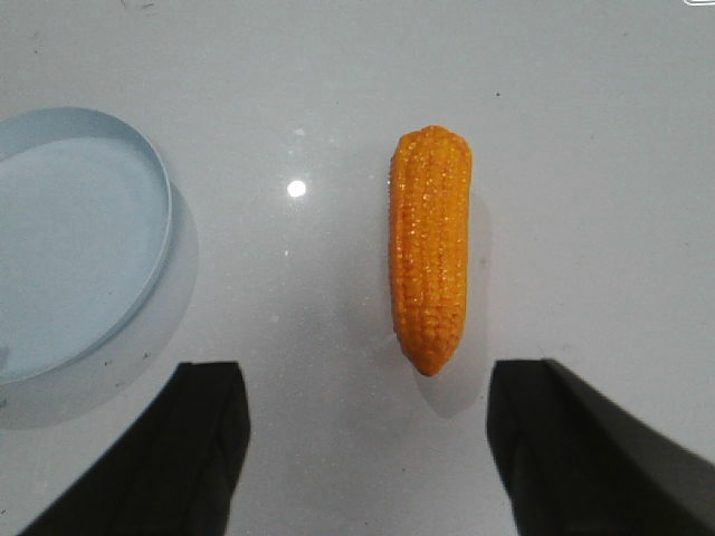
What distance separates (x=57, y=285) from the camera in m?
0.342

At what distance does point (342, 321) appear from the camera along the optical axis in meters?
0.311

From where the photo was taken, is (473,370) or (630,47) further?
(630,47)

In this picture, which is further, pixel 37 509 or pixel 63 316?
pixel 63 316

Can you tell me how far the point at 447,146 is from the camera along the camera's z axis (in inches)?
11.75

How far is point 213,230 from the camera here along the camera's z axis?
13.59 inches

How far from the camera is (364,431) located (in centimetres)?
28.5

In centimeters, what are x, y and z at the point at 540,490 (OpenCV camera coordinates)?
(2.8, 3.6, 8.4)

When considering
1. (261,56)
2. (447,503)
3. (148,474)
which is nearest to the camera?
(148,474)

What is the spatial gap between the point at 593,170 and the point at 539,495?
28.3cm

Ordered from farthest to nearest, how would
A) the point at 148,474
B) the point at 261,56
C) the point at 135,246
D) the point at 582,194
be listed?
the point at 261,56
the point at 135,246
the point at 582,194
the point at 148,474

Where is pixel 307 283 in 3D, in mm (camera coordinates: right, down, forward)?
(-27, 16, 323)

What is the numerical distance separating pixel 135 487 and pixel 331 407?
0.725ft

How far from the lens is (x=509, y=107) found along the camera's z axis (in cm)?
35.4

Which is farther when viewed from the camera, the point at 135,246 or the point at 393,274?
the point at 135,246

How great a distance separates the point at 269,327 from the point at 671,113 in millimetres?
275

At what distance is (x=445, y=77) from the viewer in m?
0.371

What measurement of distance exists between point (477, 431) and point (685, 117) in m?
0.228

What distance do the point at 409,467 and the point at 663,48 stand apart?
0.306 meters

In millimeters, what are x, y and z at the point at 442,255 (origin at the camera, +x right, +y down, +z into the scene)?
(44, 0, 274)

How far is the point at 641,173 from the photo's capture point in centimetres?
32.5

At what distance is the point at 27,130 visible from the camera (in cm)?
38.4
